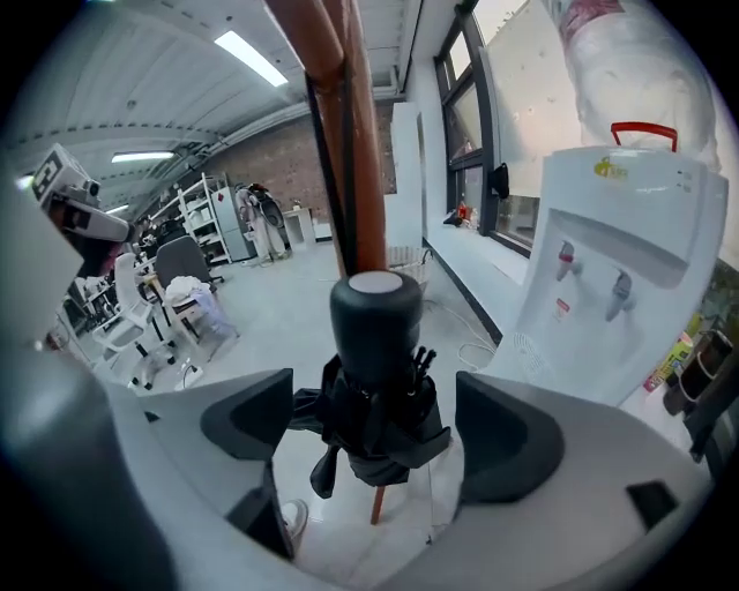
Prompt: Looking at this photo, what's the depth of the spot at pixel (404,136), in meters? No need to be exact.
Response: Roughly 1.68 m.

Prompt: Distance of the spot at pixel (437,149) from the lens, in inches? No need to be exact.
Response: The depth is 67 in.

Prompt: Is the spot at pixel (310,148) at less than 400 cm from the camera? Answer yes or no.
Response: Yes.

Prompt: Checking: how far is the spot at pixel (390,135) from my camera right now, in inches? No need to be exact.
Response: The depth is 96 in.

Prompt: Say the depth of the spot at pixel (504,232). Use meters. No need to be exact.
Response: That's 1.16 m.

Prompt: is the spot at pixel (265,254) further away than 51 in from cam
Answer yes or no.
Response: Yes.

